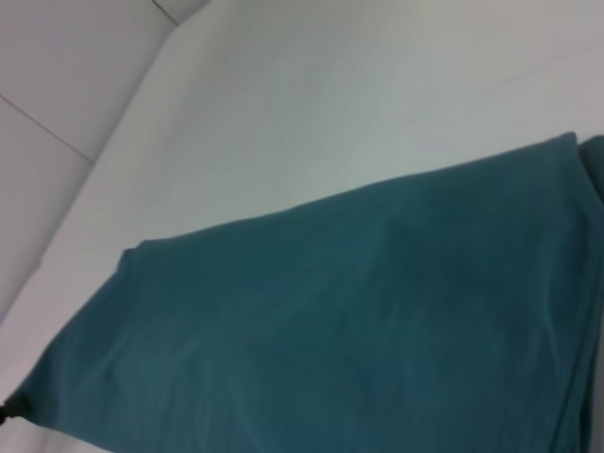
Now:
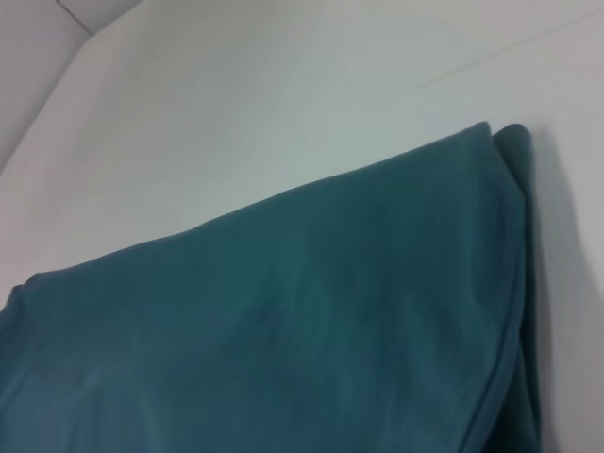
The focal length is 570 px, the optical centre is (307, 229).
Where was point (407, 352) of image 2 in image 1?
[510, 346]
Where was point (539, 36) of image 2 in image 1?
out of view
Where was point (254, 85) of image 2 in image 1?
[339, 75]
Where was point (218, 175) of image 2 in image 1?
[307, 165]
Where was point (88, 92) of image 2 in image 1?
[173, 83]
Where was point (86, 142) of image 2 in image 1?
[175, 131]
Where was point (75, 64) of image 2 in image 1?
[159, 54]
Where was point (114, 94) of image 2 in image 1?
[199, 85]
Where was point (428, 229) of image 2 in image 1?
[530, 224]
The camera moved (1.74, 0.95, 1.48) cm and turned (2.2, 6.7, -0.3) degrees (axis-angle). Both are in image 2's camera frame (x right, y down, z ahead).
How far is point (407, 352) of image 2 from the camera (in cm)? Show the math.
Match in image 1: (510, 346)
Lens distortion: small
With the camera's turn undone = (510, 346) rotated by (-2.2, -6.7, 0.3) degrees = (438, 366)
Shift in x = 438 - 407 = 31 px
Pixels from centre = 438 - 307 = 131 px
Depth = (focal length · move right - pixels from centre · move ahead) / shift = (570 · 1.74 - 131 · 1.48) / 31 = (991.8 - 193.88) / 31 = 797.92 / 31 = 25.7 cm
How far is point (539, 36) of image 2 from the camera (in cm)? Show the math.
Match in image 1: out of view, so can't triangulate
Estimated depth ≈ 34.5 cm
